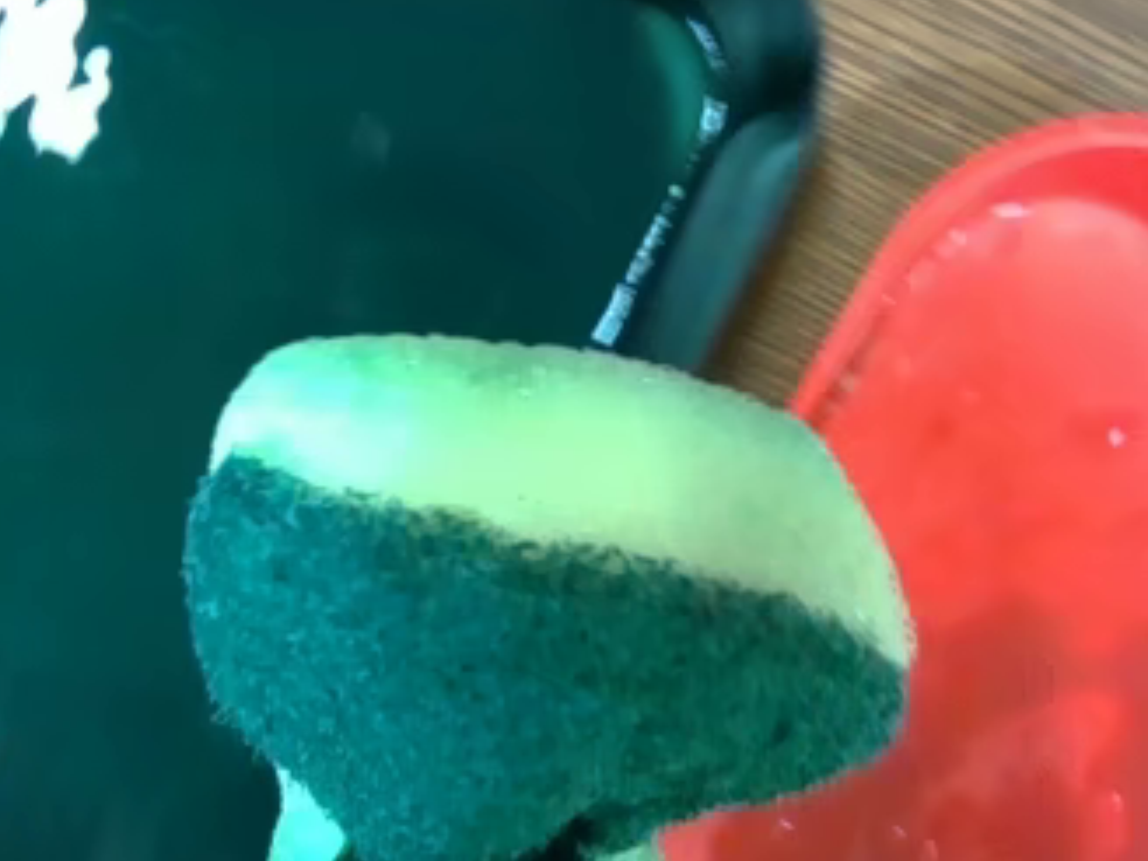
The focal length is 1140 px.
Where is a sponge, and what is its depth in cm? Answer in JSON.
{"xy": [551, 631], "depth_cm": 7.4}
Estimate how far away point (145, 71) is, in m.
0.21
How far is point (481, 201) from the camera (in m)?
0.22
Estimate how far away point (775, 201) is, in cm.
18.1
